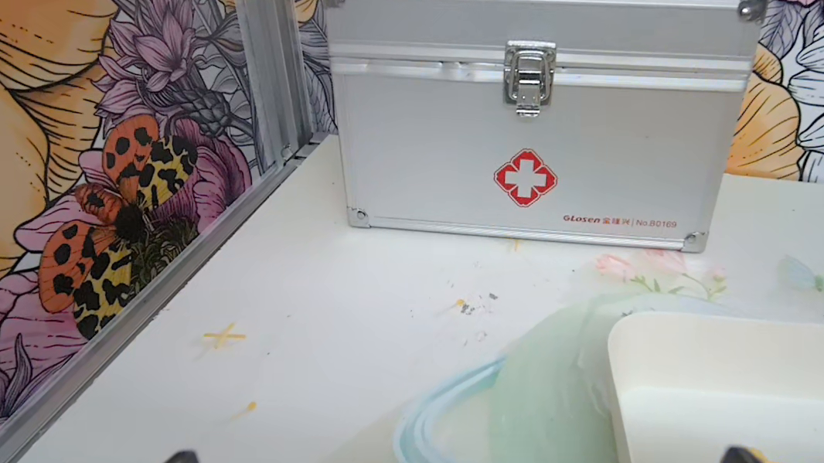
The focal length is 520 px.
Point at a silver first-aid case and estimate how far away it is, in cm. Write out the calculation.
Position in the image: (541, 75)
Endpoints: (332, 74), (740, 105)
Size in the image = sqrt((740 - 332)^2 + (105 - 74)^2) = 409 px
Real size ≈ 24.4 cm
Depth = focal length * real size / size in the image = 520 * 24.4 / 409 = 31.0 cm
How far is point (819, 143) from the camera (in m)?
0.450
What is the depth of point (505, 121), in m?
0.323
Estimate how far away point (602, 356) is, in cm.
27.9
